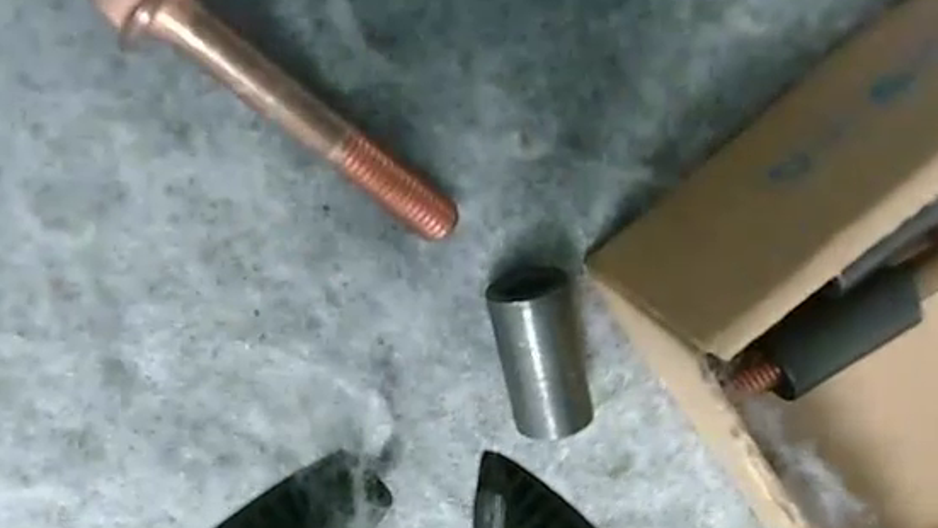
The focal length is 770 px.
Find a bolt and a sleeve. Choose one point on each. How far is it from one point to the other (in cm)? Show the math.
Bolt: at (266, 86), depth ≈ 13.3 cm
Sleeve: at (542, 355), depth ≈ 16.1 cm
Offset in the image plane ≈ 7.1 cm
Depth offset = 16.1 - 13.3 = 2.8 cm
Total distance = sqrt(offset in the image plane^2 + depth offset^2) = sqrt(7.1^2 + 2.8^2) = 7.6 cm
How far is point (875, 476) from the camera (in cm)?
21.6
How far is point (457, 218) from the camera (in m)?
0.155
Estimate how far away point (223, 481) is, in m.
0.168
